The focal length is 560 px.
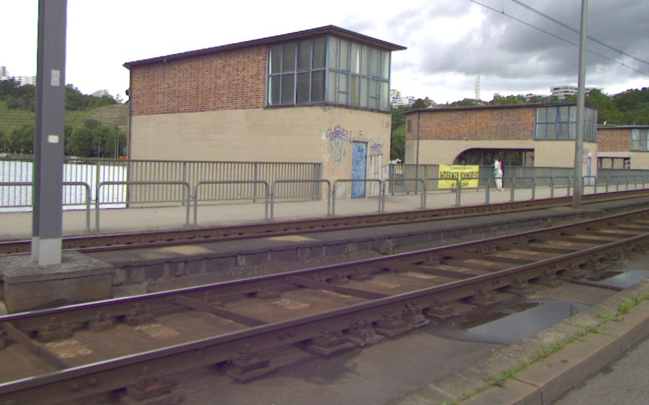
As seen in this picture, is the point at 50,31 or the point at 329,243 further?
the point at 329,243

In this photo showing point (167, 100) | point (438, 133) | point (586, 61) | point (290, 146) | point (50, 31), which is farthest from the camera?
point (438, 133)

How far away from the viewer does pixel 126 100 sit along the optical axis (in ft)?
88.3

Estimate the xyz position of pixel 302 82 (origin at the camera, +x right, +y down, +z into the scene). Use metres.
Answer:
(-0.77, -3.97, 19.29)

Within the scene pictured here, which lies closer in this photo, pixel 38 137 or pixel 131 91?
pixel 38 137

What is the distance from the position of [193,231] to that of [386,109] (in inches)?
510

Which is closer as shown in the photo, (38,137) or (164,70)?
(38,137)

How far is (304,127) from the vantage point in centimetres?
1913

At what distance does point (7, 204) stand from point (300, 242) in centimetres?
770

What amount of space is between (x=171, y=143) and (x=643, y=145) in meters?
55.1

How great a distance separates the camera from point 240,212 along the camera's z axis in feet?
45.0

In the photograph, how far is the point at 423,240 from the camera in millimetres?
9649

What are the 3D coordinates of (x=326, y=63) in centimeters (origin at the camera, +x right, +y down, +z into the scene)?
(7, -441, 1849)

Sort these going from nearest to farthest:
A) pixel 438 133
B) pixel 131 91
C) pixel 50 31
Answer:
pixel 50 31 < pixel 131 91 < pixel 438 133

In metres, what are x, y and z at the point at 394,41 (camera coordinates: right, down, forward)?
(2.50, -5.64, 20.71)

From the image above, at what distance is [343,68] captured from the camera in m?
19.1

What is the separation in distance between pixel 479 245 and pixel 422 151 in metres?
38.4

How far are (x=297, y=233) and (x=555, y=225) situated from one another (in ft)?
17.4

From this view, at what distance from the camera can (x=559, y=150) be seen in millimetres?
40938

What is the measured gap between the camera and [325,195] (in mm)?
18627

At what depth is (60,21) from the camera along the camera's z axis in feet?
16.8

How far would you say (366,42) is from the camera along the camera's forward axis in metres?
20.1

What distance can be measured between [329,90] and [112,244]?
1266cm
